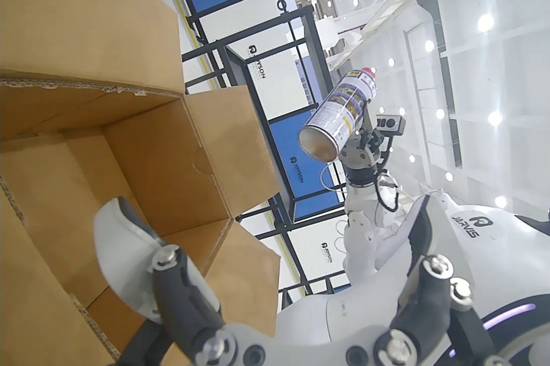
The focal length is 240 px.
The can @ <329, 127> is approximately 6.3 centimetres in width.
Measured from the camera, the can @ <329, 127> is 33.7 centimetres away.
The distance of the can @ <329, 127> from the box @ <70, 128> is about 37.8 centimetres.
